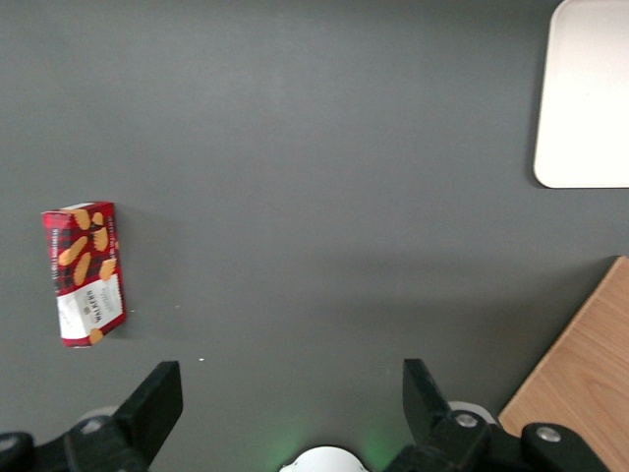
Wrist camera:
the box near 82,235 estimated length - 216 mm
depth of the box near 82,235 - 565 mm
